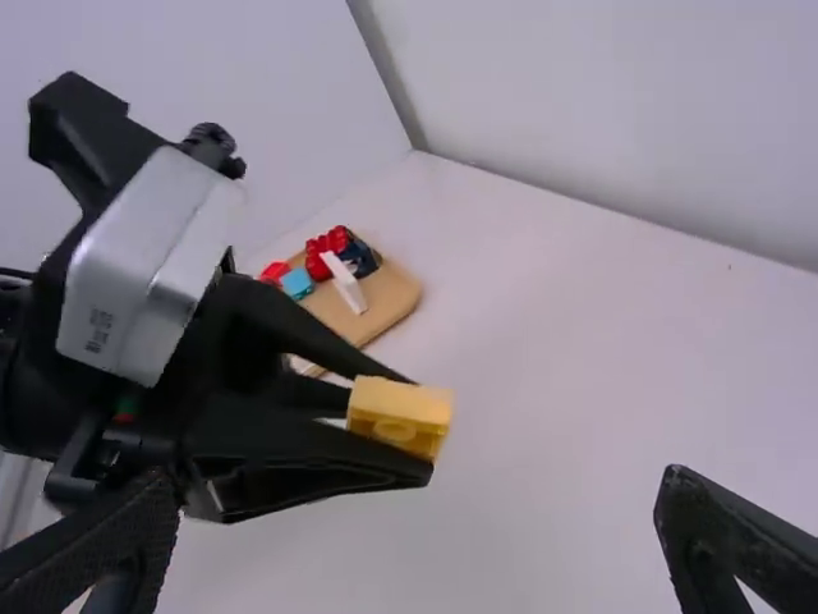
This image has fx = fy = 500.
The remaining forward travel before the fingers are even with the yellow studded block is 5.5 centimeters.
